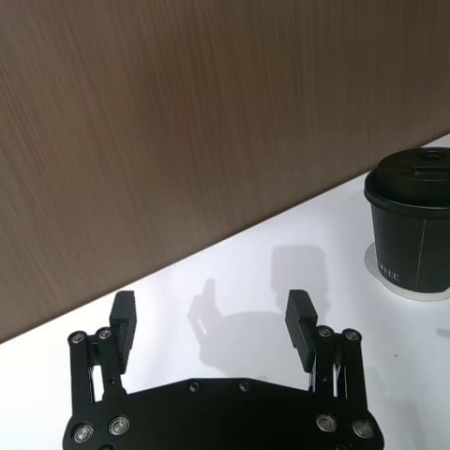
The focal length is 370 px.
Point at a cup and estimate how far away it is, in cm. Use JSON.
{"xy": [420, 189], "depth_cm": 25.1}
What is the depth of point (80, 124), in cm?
32.5
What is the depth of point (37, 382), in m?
0.283
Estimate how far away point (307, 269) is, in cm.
34.4
